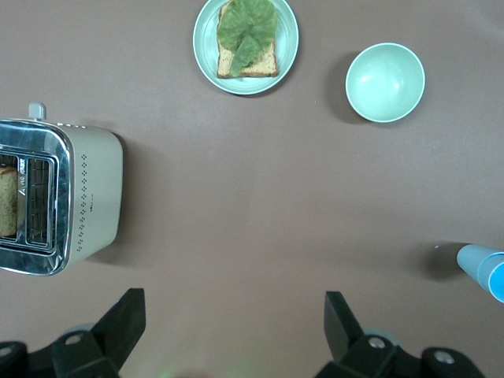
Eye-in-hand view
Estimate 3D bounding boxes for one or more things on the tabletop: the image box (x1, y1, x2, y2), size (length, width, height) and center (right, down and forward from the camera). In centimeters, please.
mint green bowl: [346, 43, 425, 123]; [13.2, 12.7, 4.9]; [23.9, -19.1, 55.8] cm

